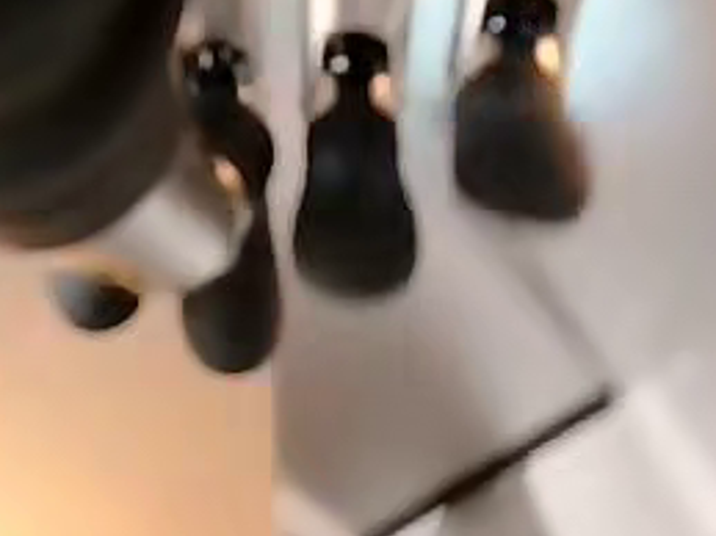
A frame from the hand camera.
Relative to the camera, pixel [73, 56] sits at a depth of 6.9 cm.
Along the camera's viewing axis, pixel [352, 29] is 15.1 cm out.
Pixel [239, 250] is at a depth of 13.5 cm.
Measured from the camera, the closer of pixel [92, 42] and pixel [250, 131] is pixel [92, 42].
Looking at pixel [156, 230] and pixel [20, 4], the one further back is pixel [156, 230].
